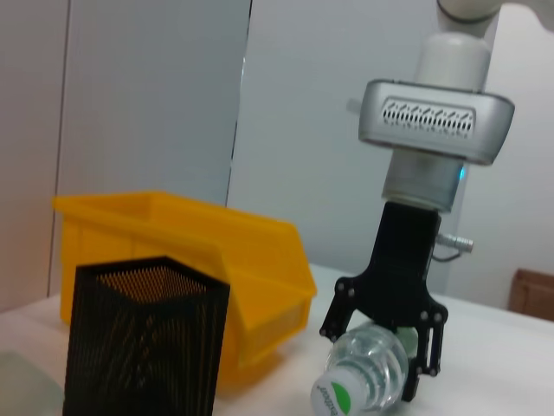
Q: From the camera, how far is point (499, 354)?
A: It's about 58.3 centimetres away.
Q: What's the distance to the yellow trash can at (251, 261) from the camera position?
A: I'd estimate 53.1 centimetres.
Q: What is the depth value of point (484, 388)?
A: Somewhere near 49.8 centimetres.
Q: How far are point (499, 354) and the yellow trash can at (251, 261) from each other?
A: Best guess: 29.4 centimetres.
